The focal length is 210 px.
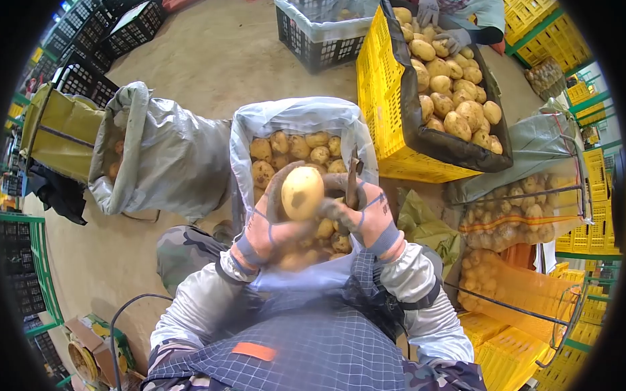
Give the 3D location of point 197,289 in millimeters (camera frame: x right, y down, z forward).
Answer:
(-185, 148, 268)

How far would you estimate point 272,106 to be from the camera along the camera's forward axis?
494 millimetres

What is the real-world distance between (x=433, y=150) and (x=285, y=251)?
51.6 cm

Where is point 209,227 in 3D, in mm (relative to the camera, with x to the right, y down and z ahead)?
(-414, 127, 748)

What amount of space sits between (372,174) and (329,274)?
0.28 m

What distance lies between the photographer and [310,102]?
1.639 feet

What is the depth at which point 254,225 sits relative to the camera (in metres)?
0.27

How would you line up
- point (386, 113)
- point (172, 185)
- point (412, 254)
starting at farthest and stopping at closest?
point (386, 113)
point (172, 185)
point (412, 254)

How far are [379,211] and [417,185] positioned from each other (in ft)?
2.25

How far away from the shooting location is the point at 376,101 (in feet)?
2.05

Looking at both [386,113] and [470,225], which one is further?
[470,225]

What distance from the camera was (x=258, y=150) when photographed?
62.0 cm

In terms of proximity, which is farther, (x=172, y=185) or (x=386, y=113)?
(x=386, y=113)

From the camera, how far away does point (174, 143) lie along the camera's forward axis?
41.0cm

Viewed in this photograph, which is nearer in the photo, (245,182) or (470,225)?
(245,182)

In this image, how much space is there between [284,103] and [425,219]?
62.5 cm

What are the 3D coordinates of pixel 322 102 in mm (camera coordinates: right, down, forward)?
(25, -241, 499)

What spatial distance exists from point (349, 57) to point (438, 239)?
3.052 feet

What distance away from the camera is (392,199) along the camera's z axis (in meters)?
0.81

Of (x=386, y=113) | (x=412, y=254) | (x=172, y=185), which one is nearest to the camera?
(x=412, y=254)

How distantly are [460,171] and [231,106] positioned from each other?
97.4 centimetres

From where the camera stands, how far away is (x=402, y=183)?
0.81 meters

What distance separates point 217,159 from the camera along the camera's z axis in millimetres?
605
